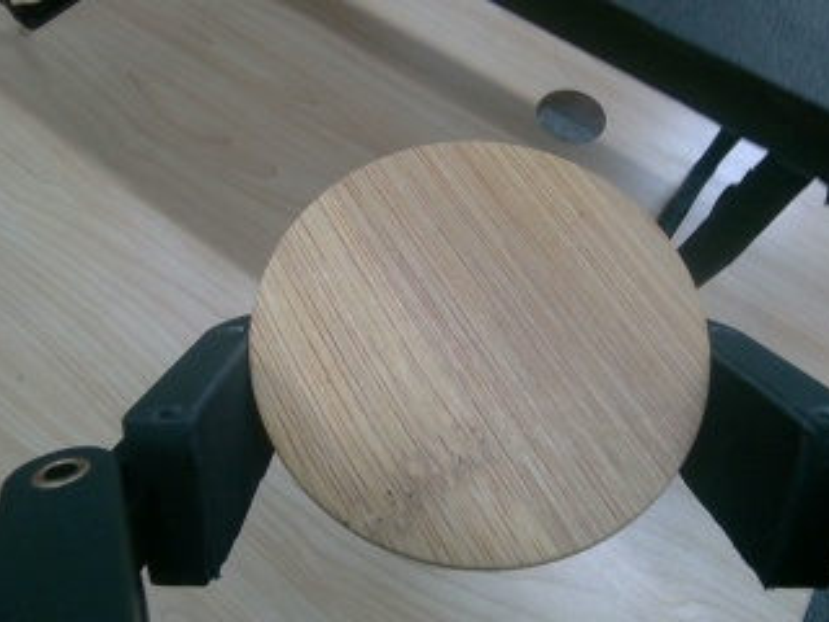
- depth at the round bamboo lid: 8.1 centimetres
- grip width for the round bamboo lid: 6.6 centimetres
